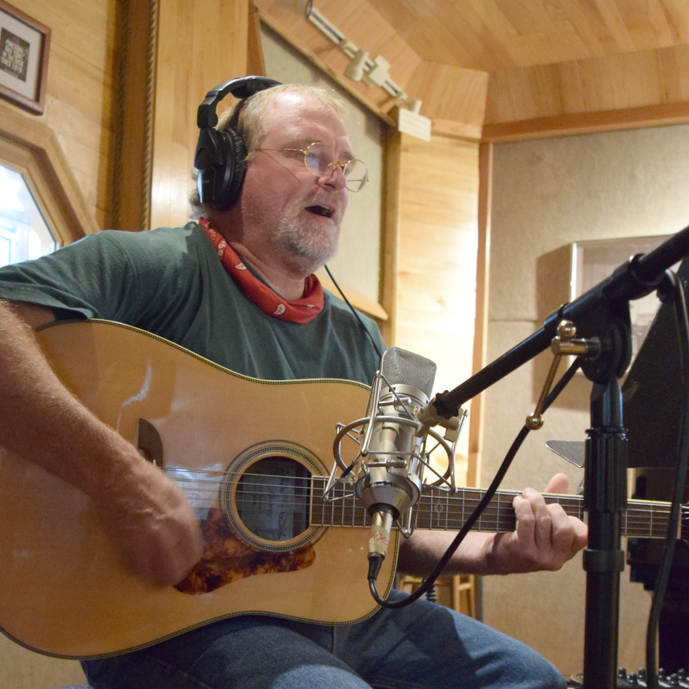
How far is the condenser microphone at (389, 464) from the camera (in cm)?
83.2
